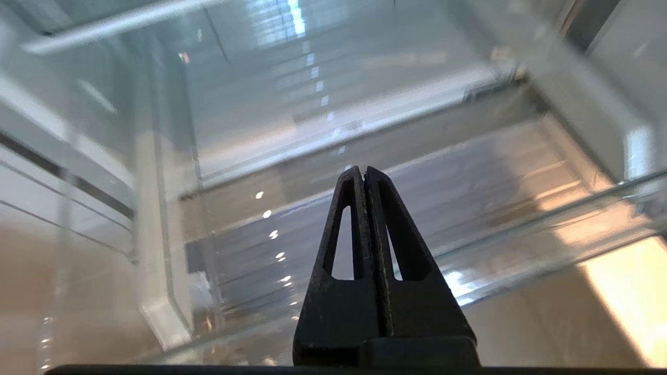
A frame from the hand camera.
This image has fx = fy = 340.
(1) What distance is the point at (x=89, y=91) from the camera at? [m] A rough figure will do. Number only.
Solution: 0.33
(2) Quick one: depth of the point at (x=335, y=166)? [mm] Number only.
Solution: 430
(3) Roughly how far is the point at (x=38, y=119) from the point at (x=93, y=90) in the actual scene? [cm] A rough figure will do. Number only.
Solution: 5
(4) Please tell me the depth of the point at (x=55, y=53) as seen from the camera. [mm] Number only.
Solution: 303
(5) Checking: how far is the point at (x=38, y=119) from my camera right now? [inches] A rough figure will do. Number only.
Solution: 12
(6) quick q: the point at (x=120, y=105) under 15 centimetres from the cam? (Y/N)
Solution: N
